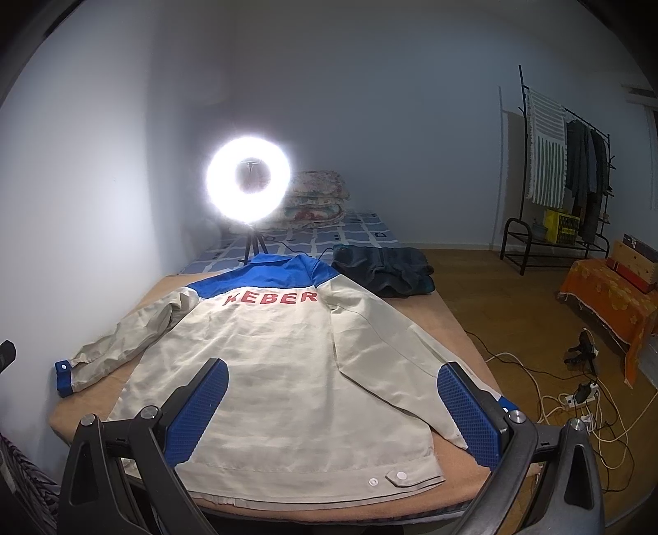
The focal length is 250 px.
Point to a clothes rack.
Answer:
(524,117)

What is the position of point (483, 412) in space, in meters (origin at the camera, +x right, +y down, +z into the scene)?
(0.051, 0.043, 0.066)

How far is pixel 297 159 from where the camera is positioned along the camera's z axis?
1.642m

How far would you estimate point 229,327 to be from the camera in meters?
0.518

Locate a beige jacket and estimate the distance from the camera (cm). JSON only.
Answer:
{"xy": [279, 370], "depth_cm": 41.5}

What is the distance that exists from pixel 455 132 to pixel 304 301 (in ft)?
6.265

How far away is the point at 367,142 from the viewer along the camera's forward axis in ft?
5.318

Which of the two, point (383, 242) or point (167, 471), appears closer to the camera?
point (167, 471)

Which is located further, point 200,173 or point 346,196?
point 346,196

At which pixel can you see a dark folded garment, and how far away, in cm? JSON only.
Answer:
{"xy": [384, 270], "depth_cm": 65.5}

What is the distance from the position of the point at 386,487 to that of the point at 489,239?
239.3 centimetres

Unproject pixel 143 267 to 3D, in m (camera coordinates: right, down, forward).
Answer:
(-0.682, -0.063, 0.747)

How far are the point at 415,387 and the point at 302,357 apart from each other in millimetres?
204

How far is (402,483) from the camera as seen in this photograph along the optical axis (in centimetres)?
22.6

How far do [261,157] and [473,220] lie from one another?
75.08 inches

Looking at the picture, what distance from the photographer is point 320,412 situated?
1.099 feet

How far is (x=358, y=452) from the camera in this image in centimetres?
27.5

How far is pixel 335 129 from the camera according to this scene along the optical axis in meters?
1.566

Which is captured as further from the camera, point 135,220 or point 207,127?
point 207,127

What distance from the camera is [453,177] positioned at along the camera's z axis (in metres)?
1.771
